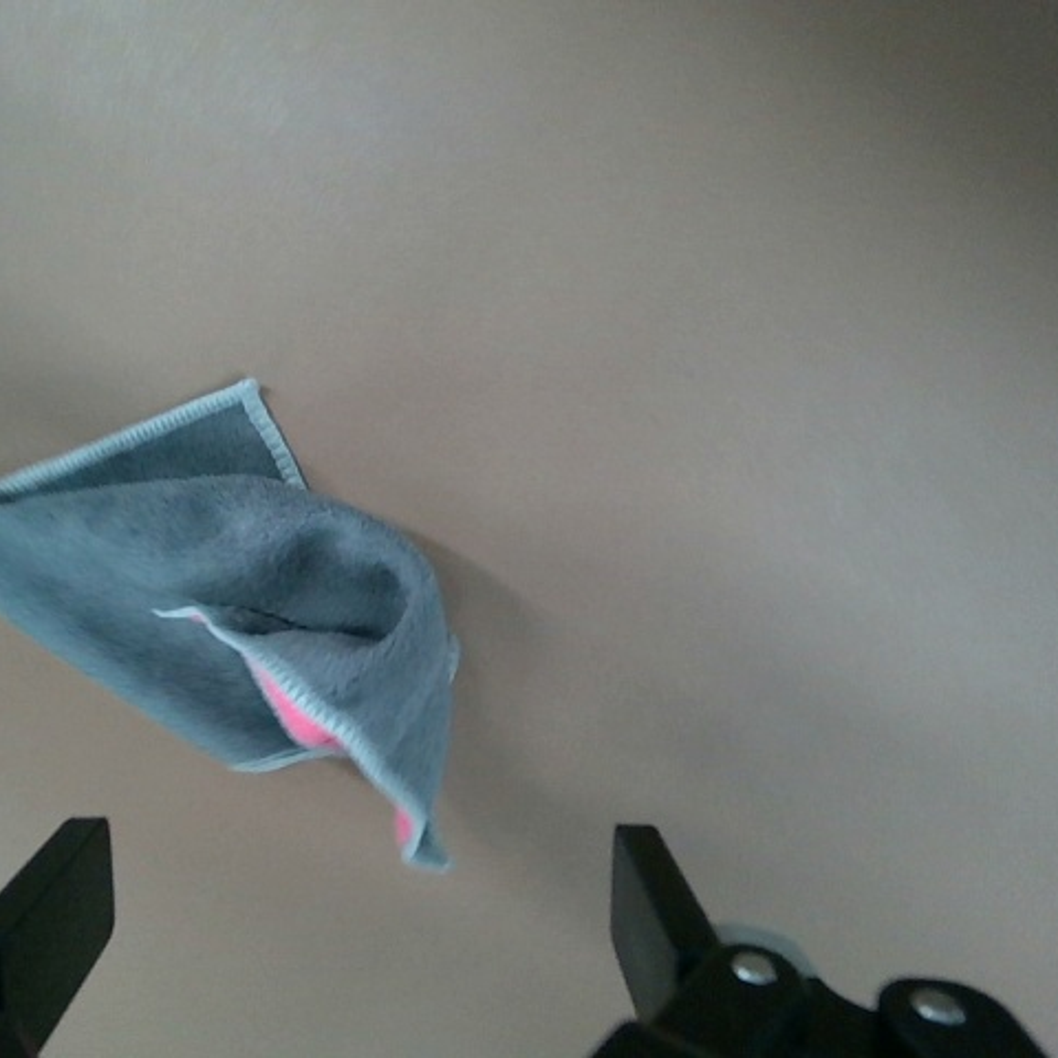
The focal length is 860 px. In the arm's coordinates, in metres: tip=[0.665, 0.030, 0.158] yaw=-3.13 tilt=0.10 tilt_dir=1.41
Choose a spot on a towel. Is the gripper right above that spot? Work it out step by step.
Towel: pixel (256, 616)
Spot straight below the gripper: (386, 709)
Error right in the image: about -0.045 m
Error up in the image: about 0.010 m
Image right, in the arm's axes = (cos(yaw), sin(yaw)) = (cos(-3.13), sin(-3.13)) = (-1.000, -0.012)
Image up, in the arm's axes = (-sin(yaw), cos(yaw)) = (0.012, -1.000)
Move = error right * image right + error up * image up = -0.045 * (-1.000, -0.012) + 0.010 * (0.012, -1.000) = (0.045, -0.009) m
Target = tip + move = (0.665, 0.030) + (0.045, -0.009) = (0.710, 0.021) m
Distance to move = sqrt(0.045^2 + (-0.009)^2) = 0.046 m
Lined up (within 0.02 m)? 0.046 >= 0.02, so no
